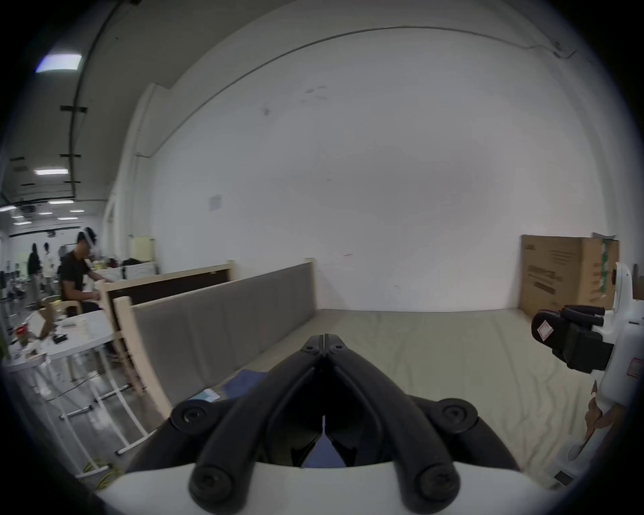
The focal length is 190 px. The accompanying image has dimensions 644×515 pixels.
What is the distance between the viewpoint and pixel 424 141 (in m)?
0.997

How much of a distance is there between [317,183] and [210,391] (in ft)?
4.368

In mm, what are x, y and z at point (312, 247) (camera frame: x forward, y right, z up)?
(1362, -71, 80)

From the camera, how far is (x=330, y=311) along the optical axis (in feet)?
4.234

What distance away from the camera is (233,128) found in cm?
155.6

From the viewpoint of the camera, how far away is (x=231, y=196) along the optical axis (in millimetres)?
1614

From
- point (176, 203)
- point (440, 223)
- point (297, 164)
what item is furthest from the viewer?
point (176, 203)

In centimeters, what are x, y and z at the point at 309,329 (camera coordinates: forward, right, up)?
(102.9, -7.5, -39.9)

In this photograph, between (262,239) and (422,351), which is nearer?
(422,351)

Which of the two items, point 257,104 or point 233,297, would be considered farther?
point 257,104

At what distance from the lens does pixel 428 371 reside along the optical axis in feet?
1.764

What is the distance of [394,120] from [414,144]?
23.1cm

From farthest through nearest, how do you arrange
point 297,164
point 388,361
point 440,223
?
point 297,164 > point 440,223 > point 388,361

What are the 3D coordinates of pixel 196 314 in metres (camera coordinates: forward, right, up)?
(0.504, -0.398, -0.178)

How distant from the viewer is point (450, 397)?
38.3 cm

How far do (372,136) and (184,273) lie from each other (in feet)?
5.512

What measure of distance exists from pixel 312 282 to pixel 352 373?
1.229 metres

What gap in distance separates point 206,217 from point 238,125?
1.040 meters

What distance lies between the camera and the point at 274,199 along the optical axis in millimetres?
1438

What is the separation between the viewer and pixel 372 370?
2.82 inches

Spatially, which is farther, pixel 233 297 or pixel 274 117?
pixel 274 117

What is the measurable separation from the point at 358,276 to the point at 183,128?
3.230m

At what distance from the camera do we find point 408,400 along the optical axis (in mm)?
51
